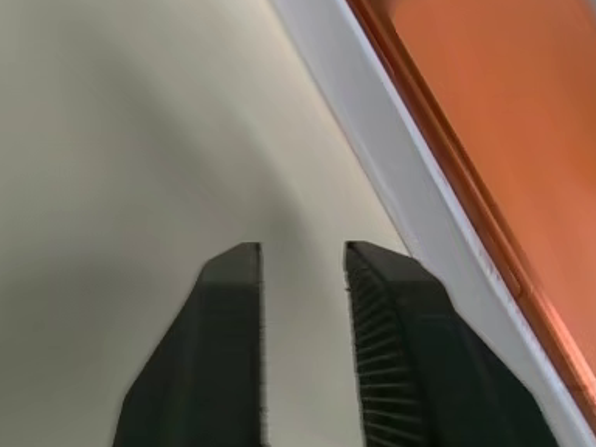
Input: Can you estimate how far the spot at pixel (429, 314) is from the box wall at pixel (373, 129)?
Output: 80 millimeters
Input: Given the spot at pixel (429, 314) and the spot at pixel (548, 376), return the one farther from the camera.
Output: the spot at pixel (548, 376)
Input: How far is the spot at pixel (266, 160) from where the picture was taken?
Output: 146 millimeters
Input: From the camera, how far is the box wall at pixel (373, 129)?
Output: 147 millimeters
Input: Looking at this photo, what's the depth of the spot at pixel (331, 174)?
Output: 156 millimeters
